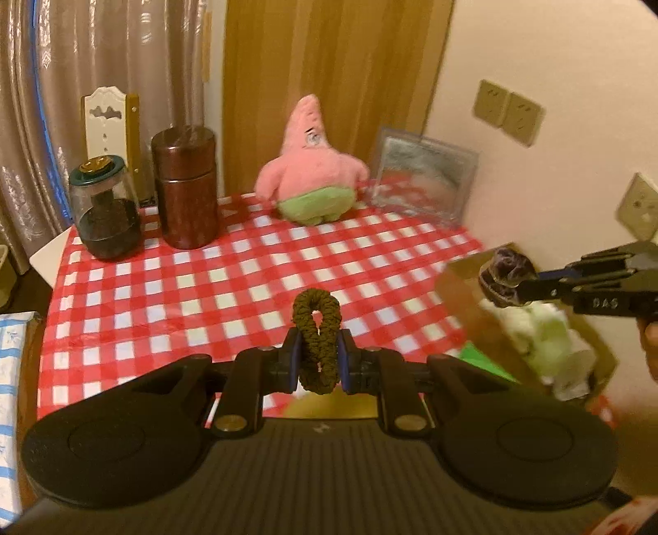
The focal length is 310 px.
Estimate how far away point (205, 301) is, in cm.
42.8
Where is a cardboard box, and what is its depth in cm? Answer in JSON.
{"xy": [457, 288], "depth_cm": 43.1}
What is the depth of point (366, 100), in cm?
60.5
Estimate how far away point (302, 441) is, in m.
0.055
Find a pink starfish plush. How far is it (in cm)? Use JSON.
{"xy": [311, 182], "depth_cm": 51.9}
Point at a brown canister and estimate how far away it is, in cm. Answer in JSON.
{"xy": [184, 151], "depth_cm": 39.9}
